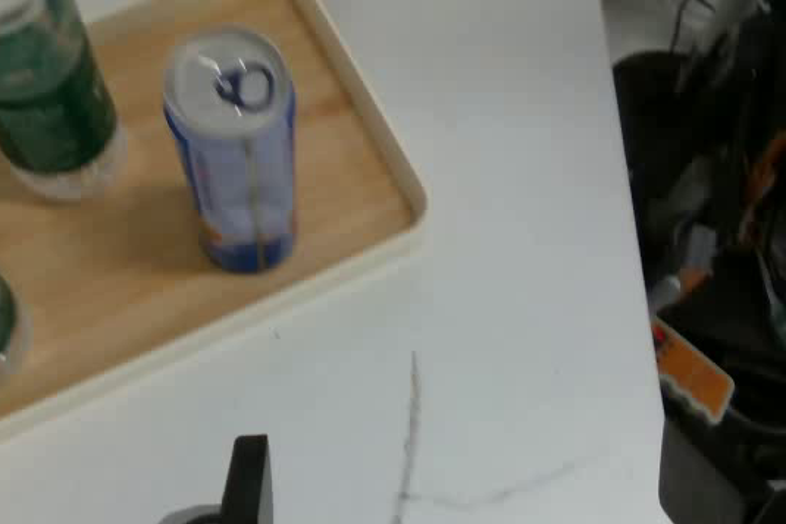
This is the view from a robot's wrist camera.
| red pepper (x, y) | Not in frame. |
| width (the can) | 50 millimetres. |
| tray (x, y) | (x=347, y=232) |
| pixel of the bare tabletop | (x=507, y=292) |
